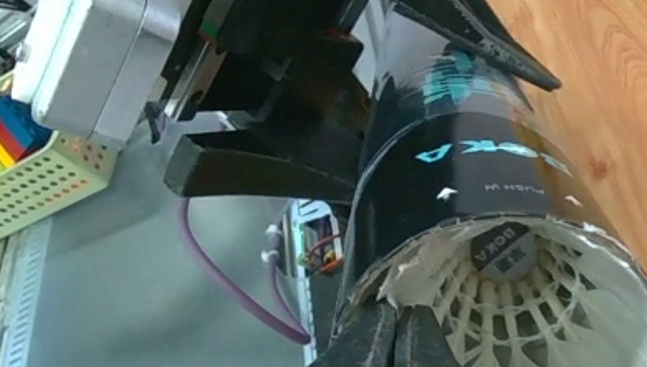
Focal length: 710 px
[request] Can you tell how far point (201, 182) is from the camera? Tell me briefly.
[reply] Along the camera's viewing axis, point (201, 182) is 24.9 cm out.
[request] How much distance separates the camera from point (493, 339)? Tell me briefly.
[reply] Looking through the camera, point (493, 339) is about 15.6 cm away.
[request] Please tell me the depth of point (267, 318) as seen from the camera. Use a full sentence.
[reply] As far as I can tell, point (267, 318) is 55.5 cm from the camera.
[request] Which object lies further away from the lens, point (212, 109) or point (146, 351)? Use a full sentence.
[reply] Between point (212, 109) and point (146, 351), the one lying at greater depth is point (146, 351).
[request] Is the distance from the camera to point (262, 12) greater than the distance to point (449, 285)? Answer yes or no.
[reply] Yes
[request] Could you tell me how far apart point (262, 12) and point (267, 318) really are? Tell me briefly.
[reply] The 3D distance between point (262, 12) and point (267, 318) comes to 35.5 cm.
